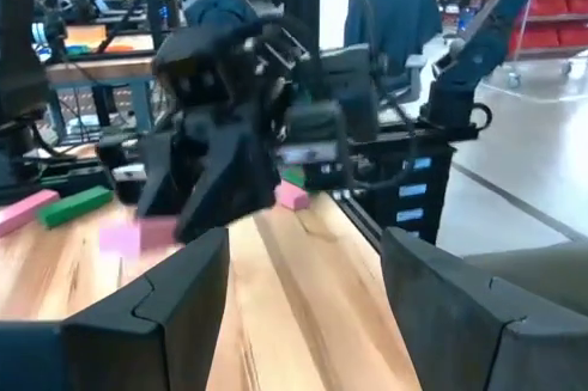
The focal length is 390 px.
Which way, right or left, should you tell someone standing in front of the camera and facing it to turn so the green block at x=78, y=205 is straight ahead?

right

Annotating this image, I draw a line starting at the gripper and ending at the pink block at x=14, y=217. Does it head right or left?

left

